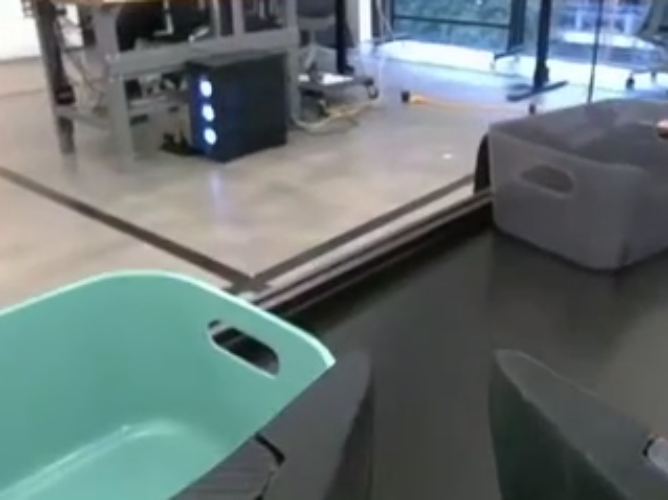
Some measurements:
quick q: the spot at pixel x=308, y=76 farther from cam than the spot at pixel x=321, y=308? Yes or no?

yes

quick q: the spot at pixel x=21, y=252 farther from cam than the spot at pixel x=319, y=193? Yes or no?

no

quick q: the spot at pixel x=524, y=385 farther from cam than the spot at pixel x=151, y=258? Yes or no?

no

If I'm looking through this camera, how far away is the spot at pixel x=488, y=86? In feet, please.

~15.3 ft

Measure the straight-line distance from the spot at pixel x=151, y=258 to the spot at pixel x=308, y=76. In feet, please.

~7.0 ft

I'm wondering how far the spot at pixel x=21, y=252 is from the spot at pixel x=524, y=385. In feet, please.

~9.1 ft

